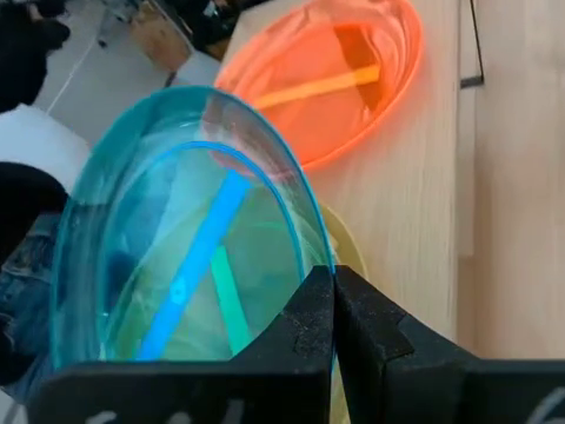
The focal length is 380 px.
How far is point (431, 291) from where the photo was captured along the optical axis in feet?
0.515

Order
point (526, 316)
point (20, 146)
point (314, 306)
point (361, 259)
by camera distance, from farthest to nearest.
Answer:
point (20, 146), point (526, 316), point (361, 259), point (314, 306)

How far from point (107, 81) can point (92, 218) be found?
9.827 feet

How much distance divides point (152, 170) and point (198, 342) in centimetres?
7.1

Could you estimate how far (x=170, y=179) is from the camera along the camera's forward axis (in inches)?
6.06

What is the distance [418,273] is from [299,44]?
195 millimetres

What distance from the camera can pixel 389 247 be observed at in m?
0.176

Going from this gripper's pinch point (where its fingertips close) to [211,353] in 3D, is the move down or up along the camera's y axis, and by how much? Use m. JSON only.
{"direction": "down", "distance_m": 0.032}

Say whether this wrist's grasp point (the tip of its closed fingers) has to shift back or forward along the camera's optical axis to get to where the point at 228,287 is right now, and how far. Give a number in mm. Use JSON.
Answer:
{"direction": "forward", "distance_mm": 31}

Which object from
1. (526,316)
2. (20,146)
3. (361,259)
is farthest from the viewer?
(20,146)

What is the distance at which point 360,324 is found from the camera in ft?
0.236

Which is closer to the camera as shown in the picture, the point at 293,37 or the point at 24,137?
the point at 293,37

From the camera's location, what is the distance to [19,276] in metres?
0.607

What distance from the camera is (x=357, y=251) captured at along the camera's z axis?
180mm

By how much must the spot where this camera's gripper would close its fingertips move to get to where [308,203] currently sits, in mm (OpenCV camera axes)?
(-6, -22, 20)

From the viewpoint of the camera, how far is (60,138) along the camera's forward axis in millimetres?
2273

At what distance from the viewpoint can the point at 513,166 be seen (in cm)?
31.1

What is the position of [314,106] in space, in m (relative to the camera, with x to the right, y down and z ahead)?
(0.021, -0.068, 0.245)

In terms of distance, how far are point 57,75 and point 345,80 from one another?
3.716m

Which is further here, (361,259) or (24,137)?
(24,137)

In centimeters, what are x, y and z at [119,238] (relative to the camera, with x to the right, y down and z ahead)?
(-6.8, 1.1, 16.2)

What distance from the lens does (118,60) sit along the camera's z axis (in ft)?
9.369

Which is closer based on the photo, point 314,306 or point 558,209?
point 314,306

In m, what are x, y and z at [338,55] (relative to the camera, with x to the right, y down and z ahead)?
(0.038, -0.106, 0.257)

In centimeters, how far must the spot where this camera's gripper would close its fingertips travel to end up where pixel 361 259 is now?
7.3

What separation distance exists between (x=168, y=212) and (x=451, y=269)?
0.120 m

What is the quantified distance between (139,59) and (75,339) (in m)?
2.895
